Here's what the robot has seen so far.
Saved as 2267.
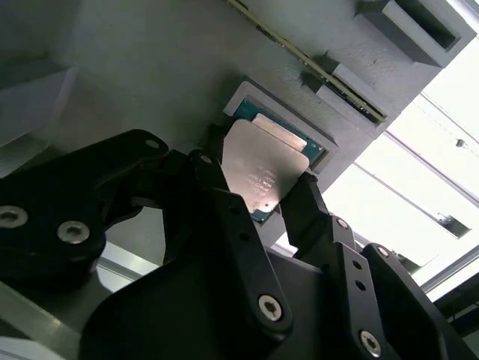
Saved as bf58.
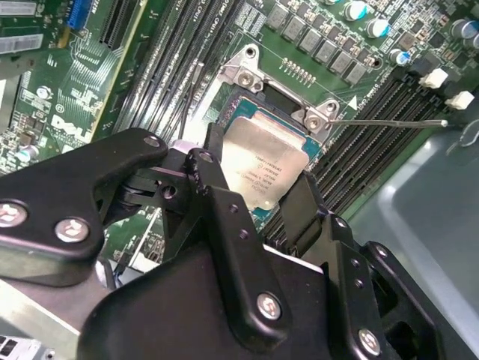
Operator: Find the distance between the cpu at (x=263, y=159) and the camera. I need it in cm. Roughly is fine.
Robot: ~14 cm.
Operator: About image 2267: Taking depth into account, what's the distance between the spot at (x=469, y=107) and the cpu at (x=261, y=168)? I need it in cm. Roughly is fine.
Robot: ~12 cm.
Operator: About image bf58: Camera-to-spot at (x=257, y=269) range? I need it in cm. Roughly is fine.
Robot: ~7 cm.
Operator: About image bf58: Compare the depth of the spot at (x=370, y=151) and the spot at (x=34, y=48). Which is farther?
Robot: The spot at (x=370, y=151).
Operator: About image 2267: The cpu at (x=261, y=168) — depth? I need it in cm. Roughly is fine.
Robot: ~14 cm.
